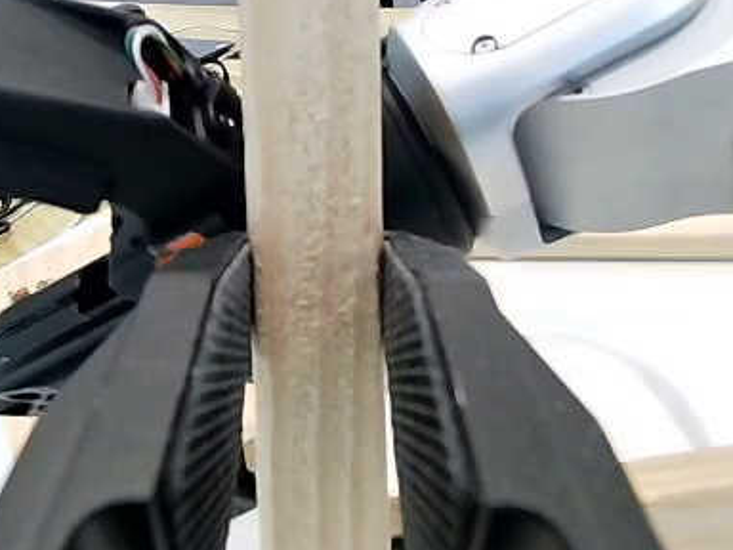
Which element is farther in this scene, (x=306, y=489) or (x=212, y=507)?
(x=306, y=489)

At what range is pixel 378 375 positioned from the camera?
0.10m

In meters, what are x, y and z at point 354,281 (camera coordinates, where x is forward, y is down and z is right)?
(0.093, 0.001, -0.002)

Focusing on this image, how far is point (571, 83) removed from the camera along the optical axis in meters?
0.11

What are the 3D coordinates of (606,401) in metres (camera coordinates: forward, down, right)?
(0.283, 0.058, 0.110)

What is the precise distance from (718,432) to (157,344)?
0.27 m

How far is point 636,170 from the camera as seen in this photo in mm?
116

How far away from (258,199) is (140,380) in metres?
0.04

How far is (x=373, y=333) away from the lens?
0.10 meters

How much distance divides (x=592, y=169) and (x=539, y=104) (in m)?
0.02

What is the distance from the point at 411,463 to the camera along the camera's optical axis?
7.1 centimetres

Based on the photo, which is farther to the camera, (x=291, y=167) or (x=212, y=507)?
(x=291, y=167)

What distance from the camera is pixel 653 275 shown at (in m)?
0.34

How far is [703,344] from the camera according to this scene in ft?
0.99

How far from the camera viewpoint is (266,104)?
0.282 feet

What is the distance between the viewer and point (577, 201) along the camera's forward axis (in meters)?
0.12

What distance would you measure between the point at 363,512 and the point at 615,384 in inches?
8.68

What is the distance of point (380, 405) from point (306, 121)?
49 millimetres

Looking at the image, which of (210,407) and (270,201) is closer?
(210,407)

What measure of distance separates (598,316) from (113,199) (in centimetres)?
28.3

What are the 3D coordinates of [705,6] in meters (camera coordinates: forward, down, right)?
(0.099, -0.045, 0.057)
